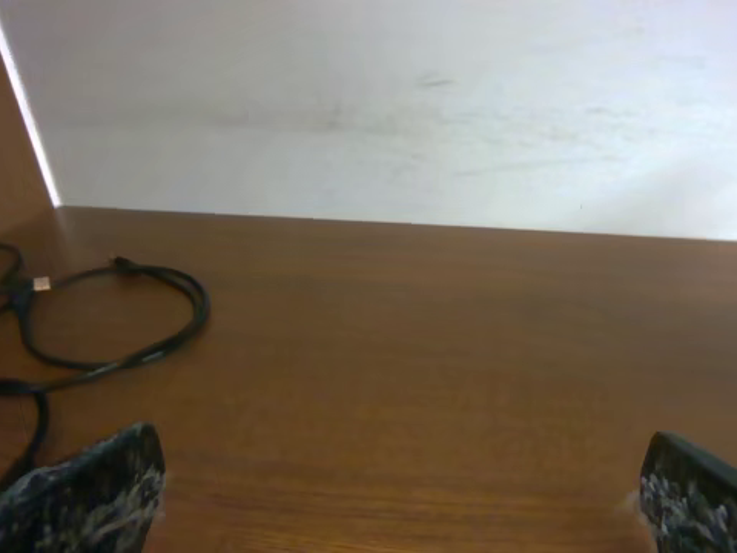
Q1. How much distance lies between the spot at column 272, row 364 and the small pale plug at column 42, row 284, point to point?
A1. 0.285 metres

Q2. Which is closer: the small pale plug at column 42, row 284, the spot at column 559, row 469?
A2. The spot at column 559, row 469

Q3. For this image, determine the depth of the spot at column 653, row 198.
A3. 0.559 metres

